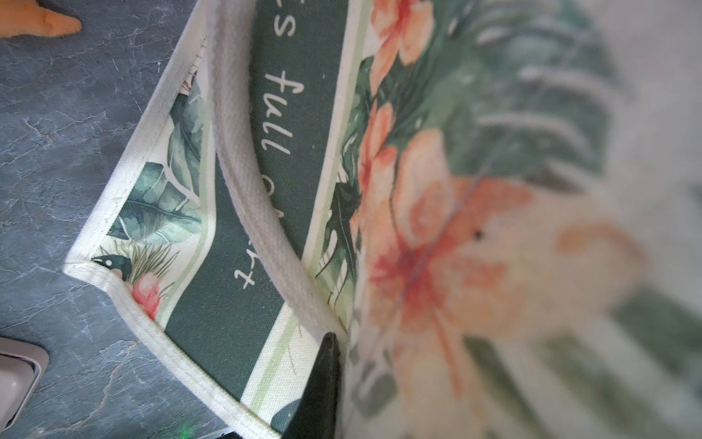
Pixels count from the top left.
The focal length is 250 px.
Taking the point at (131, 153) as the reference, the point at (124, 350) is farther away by 3.9cm.
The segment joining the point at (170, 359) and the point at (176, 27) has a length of 25.3cm.
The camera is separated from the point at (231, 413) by 14.8cm.
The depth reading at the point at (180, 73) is 19.4cm.
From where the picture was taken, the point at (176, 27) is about 21.6cm away.
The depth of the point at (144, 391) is 24.8cm.
